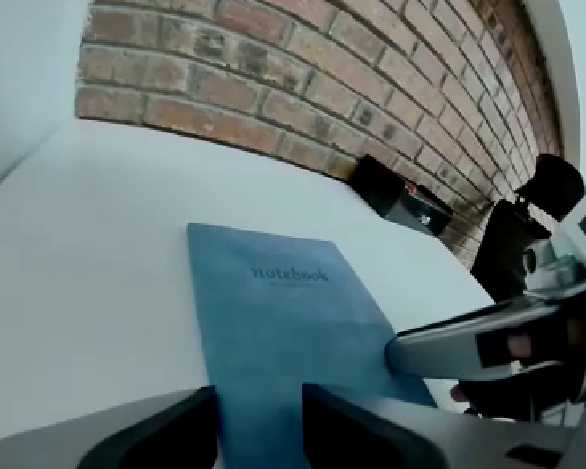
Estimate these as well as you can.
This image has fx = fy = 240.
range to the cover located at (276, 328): 14.3 centimeters
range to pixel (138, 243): 15.0 centimeters
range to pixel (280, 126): 43.8 centimeters
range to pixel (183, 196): 22.5 centimeters
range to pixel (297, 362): 13.3 centimeters
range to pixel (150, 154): 26.8 centimeters
